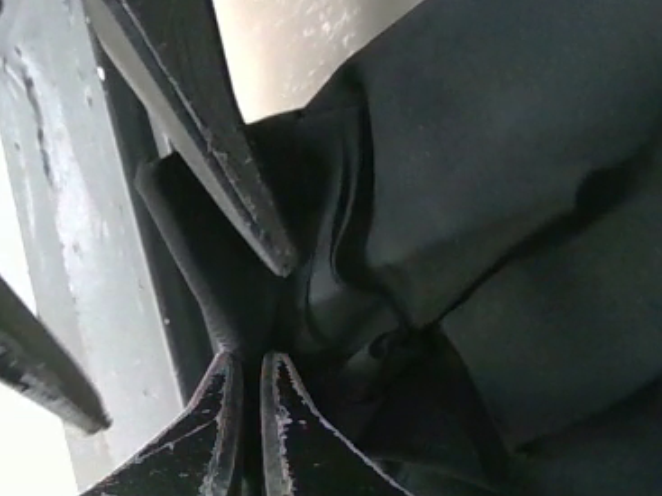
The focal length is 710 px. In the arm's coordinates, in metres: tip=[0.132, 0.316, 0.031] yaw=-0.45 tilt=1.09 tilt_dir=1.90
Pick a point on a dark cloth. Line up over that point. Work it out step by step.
Dark cloth: at (599, 195)
Where the gripper would land: (256, 368)
Offset right in the image ≈ 0.064 m
Offset up in the image ≈ 0.040 m
Image right, in the arm's axes = (cos(yaw), sin(yaw)) = (cos(-0.45), sin(-0.45)) = (0.900, -0.435)
Image up, in the arm's axes = (-sin(yaw), cos(yaw)) = (0.435, 0.900)
Move = offset right * image right + offset up * image up = 0.064 * (0.900, -0.435) + 0.040 * (0.435, 0.900) = (0.075, 0.008) m
Goal = tip + move = (0.132, 0.316) + (0.075, 0.008) = (0.207, 0.324) m
Distance to move = sqrt(0.075^2 + 0.008^2) = 0.075 m
Already lined up (within 0.02 m)? 0.075 >= 0.02, so no
